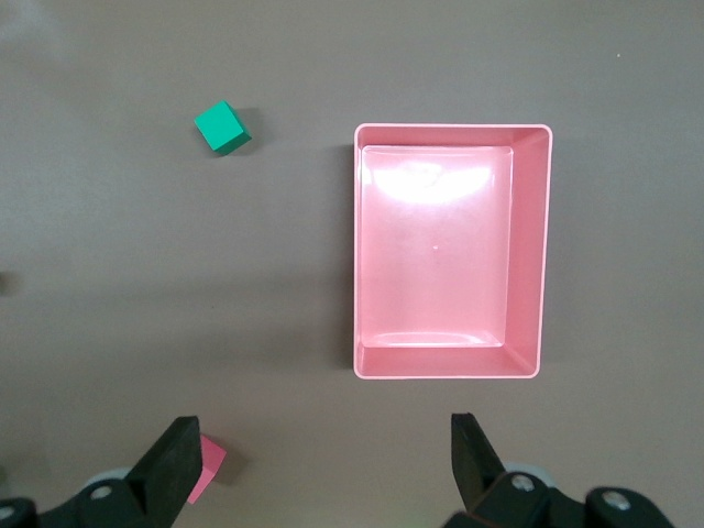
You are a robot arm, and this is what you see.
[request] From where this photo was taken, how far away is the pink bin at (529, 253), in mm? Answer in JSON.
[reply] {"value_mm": 572}
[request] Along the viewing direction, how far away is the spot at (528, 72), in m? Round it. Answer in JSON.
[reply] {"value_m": 0.60}
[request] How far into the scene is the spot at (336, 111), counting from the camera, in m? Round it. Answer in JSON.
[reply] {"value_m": 0.60}
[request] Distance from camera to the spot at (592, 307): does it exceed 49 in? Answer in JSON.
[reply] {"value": false}
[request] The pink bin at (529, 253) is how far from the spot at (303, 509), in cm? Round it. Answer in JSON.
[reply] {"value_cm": 54}
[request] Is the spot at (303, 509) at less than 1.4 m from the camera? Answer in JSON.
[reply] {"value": true}
